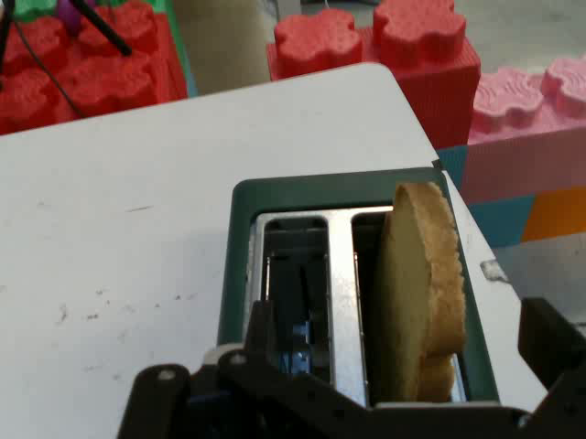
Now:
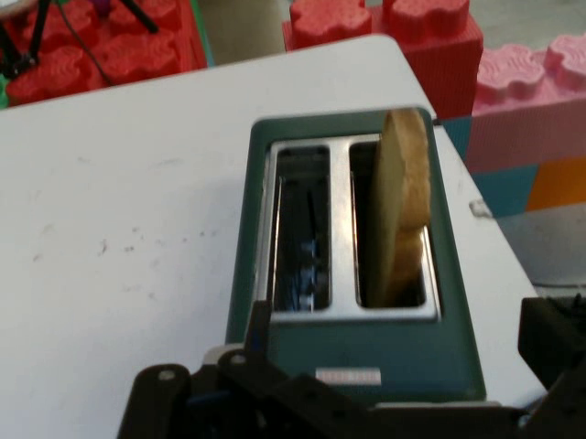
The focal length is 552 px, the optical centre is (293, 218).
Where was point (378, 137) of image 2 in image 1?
[387, 208]
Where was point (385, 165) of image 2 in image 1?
[398, 252]
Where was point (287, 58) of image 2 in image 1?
[272, 88]
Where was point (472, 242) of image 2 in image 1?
[487, 310]
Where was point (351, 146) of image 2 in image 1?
[353, 219]
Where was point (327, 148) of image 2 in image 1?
[325, 221]
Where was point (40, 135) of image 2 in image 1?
out of view
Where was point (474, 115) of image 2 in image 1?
[470, 144]
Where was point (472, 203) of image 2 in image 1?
[483, 264]
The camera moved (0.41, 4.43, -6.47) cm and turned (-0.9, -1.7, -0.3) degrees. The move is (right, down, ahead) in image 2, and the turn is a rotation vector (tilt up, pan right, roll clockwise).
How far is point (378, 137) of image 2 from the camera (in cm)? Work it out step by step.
Same point in image 1: (387, 208)
Lens distortion: small
With the camera's turn undone = (387, 208) rotated by (0.9, 1.7, 0.3) degrees = (404, 200)
Shift in y = 200 - 137 = 63 px
Pixels from centre = 200 - 218 = -18 px
Depth = (focal length * move down - pixels from centre * move ahead) / shift = (552 * 4.43 - (-18) * (-6.47)) / 63 = (2445.36 - 116.46) / 63 = 2328.9 / 63 = 37.0 cm
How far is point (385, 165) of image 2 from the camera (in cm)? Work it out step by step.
Same point in image 1: (398, 252)
Lens distortion: small
With the camera's turn undone = (398, 252) rotated by (0.9, 1.7, 0.3) degrees = (415, 244)
Shift in y = 244 - 165 = 79 px
Pixels from centre = 244 - 218 = 26 px
Depth = (focal length * move down - pixels from centre * move ahead) / shift = (552 * 4.43 - 26 * (-6.47)) / 79 = (2445.36 - (-168.22)) / 79 = 2613.58 / 79 = 33.1 cm
